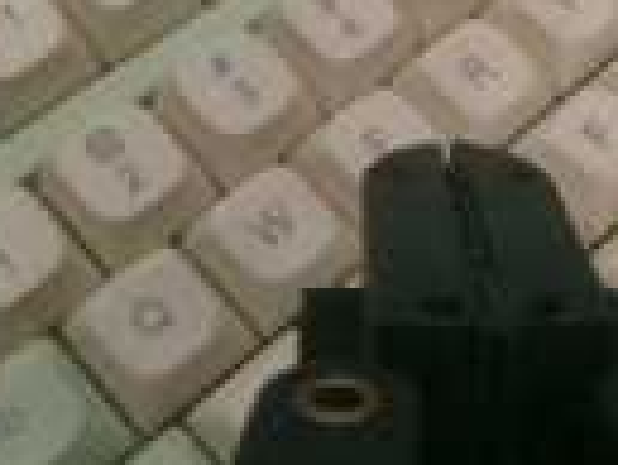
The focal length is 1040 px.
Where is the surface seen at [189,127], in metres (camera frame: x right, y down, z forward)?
(-0.016, -0.014, 0.140)

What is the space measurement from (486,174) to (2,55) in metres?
0.077

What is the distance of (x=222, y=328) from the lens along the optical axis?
5.02 inches

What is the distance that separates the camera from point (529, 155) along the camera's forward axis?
14.1cm

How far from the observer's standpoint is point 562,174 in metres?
0.139

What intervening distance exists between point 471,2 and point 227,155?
0.045 metres

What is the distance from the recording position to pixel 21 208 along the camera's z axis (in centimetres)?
13.0

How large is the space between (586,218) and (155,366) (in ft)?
0.195

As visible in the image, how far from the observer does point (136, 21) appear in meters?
0.148

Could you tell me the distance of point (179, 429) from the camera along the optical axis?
4.98 inches

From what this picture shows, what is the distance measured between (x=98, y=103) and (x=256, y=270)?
0.118ft

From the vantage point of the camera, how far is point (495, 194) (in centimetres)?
8.7

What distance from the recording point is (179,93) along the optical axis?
0.139 meters

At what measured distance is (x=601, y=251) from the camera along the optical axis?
0.447ft

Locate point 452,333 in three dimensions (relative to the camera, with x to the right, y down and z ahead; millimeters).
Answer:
(10, 7, 74)

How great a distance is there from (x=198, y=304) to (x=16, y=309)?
2.2 centimetres

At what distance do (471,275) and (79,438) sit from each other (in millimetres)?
60

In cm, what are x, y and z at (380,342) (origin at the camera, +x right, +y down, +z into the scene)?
(0.5, 0.8, 7.5)
